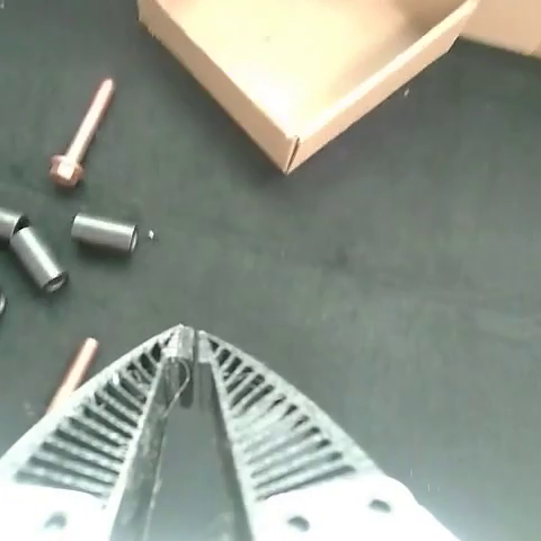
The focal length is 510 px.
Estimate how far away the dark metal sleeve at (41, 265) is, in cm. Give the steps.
Actual span: about 4.0 cm
Endpoints: (17, 231), (58, 288)
Span in pixels = sqrt((58 - 17)^2 + (288 - 231)^2) = 70 px
Depth = focal length * actual span / span in pixels = 510 * 4.0 / 70 = 29.1 cm
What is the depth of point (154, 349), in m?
0.124
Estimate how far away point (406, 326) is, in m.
0.293
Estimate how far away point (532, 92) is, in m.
0.348
